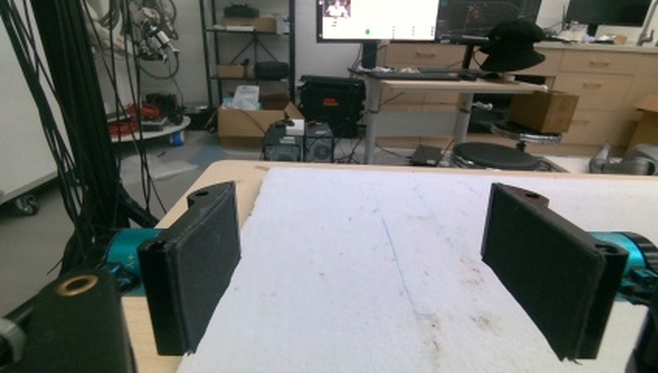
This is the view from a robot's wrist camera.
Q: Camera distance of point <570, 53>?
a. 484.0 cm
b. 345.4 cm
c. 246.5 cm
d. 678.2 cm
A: c.
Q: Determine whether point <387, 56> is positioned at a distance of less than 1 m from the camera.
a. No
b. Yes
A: a.
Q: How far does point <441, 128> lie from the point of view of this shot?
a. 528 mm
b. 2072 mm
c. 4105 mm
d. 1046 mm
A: b.
